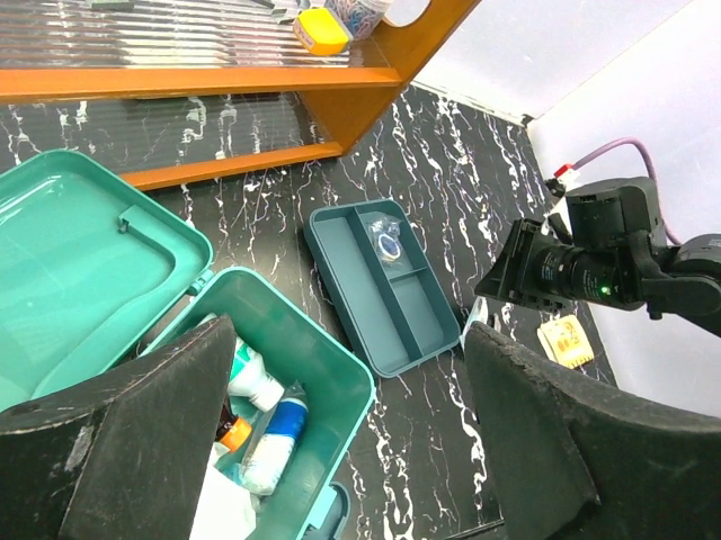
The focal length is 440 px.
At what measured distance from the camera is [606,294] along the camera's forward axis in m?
0.41

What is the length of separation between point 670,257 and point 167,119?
0.53m

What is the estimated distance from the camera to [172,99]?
51.3 cm

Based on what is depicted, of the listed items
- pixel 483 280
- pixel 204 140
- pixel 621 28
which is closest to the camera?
pixel 204 140

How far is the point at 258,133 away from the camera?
0.56 m

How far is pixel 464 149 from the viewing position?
2.628 feet

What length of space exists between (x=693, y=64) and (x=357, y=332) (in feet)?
2.52

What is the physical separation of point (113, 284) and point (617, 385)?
800 millimetres

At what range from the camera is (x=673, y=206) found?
75.6cm

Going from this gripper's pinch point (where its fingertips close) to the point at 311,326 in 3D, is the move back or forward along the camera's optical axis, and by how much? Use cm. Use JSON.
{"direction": "forward", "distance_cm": 20.4}

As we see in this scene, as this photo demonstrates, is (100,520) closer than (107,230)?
Yes

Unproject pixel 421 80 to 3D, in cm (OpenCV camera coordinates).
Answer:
(13.0, -35.9, 81.7)

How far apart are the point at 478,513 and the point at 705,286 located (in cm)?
34.5

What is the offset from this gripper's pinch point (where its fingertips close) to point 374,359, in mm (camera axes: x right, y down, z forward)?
(28, 82, 366)

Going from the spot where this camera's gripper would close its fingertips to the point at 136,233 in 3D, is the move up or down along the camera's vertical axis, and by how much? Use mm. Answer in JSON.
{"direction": "up", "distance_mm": 50}

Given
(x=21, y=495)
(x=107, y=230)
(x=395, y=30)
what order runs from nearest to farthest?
1. (x=21, y=495)
2. (x=107, y=230)
3. (x=395, y=30)

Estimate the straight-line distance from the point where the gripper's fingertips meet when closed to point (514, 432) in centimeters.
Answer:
6.4

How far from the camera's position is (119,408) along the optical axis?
79mm

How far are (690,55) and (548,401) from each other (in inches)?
37.66

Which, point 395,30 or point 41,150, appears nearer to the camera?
point 41,150

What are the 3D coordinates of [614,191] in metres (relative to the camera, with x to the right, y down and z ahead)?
(0.228, -0.071, 0.379)

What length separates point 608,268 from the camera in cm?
40.4

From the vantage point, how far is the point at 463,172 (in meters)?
0.77

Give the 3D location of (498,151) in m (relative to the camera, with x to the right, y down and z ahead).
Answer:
(0.287, -0.239, 0.863)

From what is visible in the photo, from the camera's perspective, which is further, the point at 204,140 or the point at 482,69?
the point at 482,69

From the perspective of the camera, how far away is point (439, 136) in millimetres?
776

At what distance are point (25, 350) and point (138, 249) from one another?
0.330 feet
